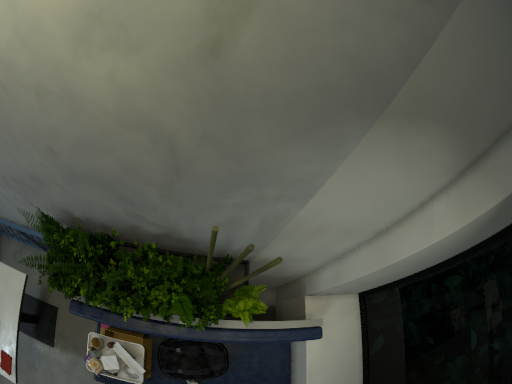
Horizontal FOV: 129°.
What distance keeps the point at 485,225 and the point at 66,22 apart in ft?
4.326

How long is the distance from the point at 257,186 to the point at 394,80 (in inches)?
17.40

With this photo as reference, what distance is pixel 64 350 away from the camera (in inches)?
45.90

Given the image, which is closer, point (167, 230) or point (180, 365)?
point (167, 230)

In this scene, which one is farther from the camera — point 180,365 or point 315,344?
point 315,344

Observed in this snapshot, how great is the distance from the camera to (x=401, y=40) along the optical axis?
26.7 centimetres

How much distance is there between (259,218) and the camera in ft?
2.647

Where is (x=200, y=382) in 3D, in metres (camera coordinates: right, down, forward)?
(-0.393, 1.350, 1.177)

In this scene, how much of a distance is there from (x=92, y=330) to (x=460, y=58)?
2.644 metres

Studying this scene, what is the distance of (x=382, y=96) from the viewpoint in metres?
0.371

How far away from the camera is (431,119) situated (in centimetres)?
39.7

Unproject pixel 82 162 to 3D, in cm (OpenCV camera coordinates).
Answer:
(-52.1, -8.9, 53.9)

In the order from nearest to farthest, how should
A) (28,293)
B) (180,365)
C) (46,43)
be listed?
1. (46,43)
2. (180,365)
3. (28,293)

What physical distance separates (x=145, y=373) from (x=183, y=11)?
174.8cm

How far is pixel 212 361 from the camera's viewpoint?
117.8 cm

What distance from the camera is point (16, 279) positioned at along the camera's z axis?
812 millimetres

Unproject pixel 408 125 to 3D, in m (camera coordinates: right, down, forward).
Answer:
(0.349, -0.152, 0.423)

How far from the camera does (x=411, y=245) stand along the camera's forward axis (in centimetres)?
74.0

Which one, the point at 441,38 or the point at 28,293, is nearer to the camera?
the point at 441,38

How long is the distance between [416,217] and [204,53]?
898mm

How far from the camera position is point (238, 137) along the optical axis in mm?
483

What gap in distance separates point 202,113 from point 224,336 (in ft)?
3.621

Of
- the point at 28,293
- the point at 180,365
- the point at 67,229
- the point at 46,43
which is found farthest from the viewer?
the point at 28,293
